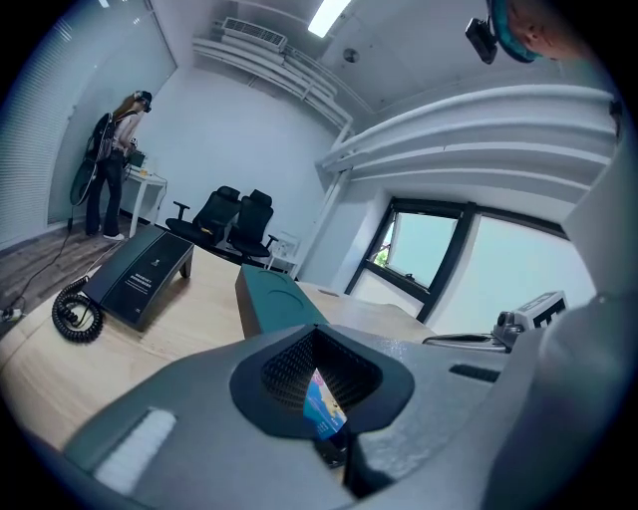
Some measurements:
Length of the straight line joining the surface at (x=452, y=228) and the container seen at (x=274, y=299)? Use cm. No need to be exact.
Answer: 167 cm
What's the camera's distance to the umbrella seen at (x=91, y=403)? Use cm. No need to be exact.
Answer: Not in view
